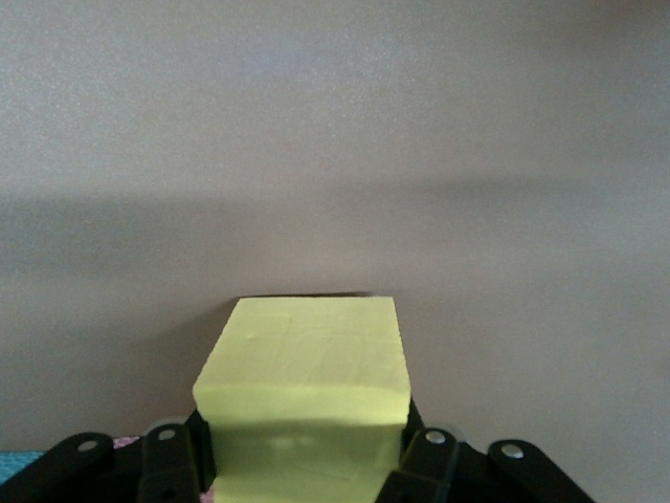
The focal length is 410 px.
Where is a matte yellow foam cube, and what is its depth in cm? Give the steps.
Pixel: (300, 390)
Edges: (196, 399), (409, 399)
Apparent size = 409 - 196 = 213 px
Physical size ≈ 6.2 cm
Distance = focal length · physical size / apparent size = 410 · 6.2 / 213 = 11.9 cm
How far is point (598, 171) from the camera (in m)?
0.19
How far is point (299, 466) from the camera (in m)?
0.12
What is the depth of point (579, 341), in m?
0.21
